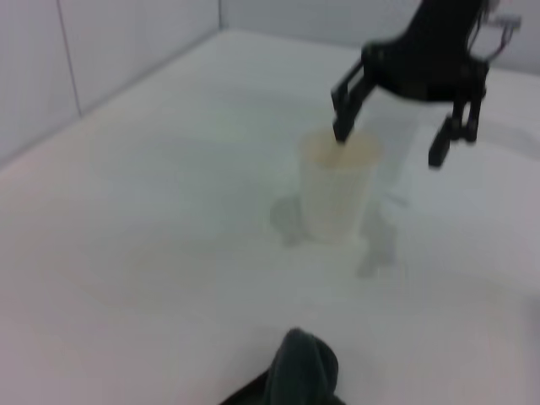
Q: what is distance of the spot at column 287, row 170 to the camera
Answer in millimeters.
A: 550
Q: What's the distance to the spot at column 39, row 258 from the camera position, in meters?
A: 0.424
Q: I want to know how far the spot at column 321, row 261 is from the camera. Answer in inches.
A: 17.0
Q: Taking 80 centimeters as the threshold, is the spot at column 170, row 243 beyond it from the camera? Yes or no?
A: no
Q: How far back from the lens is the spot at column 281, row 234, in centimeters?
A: 46.1
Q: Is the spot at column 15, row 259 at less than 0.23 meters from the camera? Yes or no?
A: no
